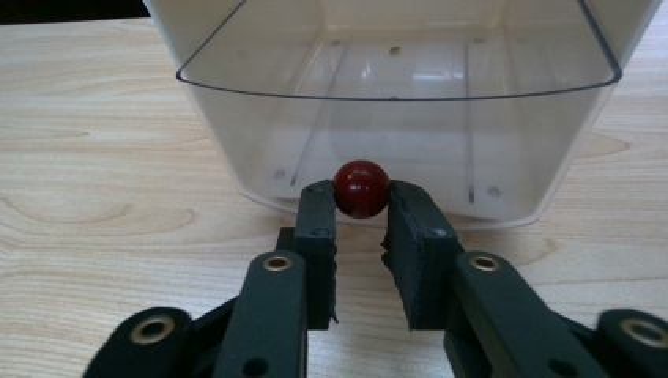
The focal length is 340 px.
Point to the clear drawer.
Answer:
[394,142]

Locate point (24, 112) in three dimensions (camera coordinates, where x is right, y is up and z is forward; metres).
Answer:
(-0.251, 0.062, 0.276)

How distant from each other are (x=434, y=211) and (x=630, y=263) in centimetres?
10.7

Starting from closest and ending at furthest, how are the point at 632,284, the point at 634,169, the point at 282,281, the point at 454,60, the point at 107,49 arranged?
the point at 282,281
the point at 632,284
the point at 634,169
the point at 454,60
the point at 107,49

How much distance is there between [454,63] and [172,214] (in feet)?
0.697

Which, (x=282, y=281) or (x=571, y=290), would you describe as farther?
(x=571, y=290)

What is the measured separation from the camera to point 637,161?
0.164m

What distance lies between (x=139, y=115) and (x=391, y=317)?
0.228 metres

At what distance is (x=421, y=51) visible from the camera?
0.860 ft

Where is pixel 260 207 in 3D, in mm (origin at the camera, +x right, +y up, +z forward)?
(-38, -10, 178)

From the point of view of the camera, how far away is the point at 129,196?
0.197 metres

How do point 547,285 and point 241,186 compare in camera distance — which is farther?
point 241,186

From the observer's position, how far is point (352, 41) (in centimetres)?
28.5

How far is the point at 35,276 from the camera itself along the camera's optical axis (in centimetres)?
16.9

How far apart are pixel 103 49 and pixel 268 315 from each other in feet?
1.281

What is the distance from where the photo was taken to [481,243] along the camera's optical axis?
14.9 centimetres

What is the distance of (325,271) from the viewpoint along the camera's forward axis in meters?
0.075

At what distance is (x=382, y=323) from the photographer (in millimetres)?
132
